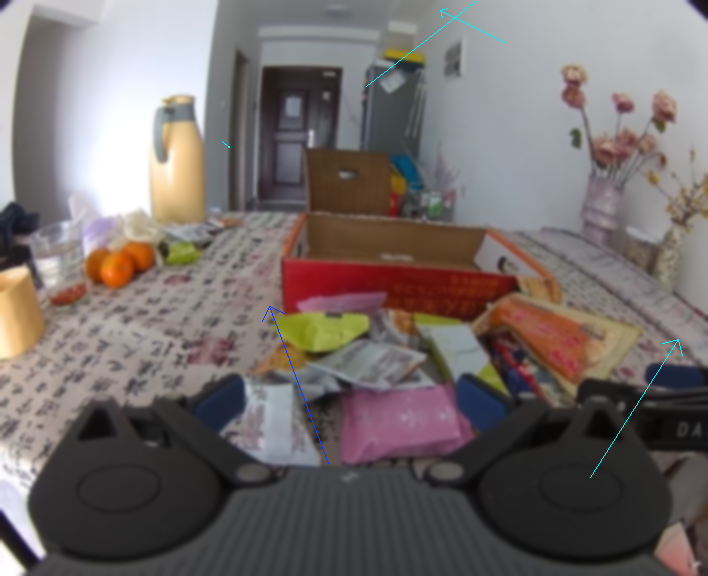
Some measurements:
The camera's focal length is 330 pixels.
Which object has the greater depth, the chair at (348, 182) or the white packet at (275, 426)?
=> Seen from the camera, of the chair at (348, 182) and the white packet at (275, 426) the further one is the chair.
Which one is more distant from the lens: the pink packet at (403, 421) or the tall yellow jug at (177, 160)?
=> Between the pink packet at (403, 421) and the tall yellow jug at (177, 160), the greater distance from the camera belongs to the tall yellow jug.
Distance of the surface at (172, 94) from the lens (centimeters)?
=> The depth of the surface at (172, 94) is 219.0 cm.
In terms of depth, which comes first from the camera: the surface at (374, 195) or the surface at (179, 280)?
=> Comparing the surface at (374, 195) and the surface at (179, 280), the smaller distance from the camera belongs to the surface at (179, 280).
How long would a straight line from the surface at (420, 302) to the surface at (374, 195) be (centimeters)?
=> As the crow flies, the surface at (420, 302) to the surface at (374, 195) is 114.2 cm.
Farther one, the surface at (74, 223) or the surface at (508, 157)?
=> For the surface at (74, 223) versus the surface at (508, 157), the deeper object is the surface at (508, 157).
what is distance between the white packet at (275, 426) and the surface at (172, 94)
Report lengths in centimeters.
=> Measured point to point, the white packet at (275, 426) and the surface at (172, 94) are 311.0 cm apart.
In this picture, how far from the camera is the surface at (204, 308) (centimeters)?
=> Relative to the camera, the surface at (204, 308) sits at a depth of 36.8 cm.
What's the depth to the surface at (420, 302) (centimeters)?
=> From where the picture was taken, the surface at (420, 302) is about 36.0 cm away.
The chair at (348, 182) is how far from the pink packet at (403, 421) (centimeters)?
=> The distance separating the pink packet at (403, 421) and the chair at (348, 182) is roughly 127.9 cm.
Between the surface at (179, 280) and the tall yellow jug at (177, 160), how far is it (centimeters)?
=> The 3D distance between the tall yellow jug at (177, 160) and the surface at (179, 280) comes to 36.6 cm.
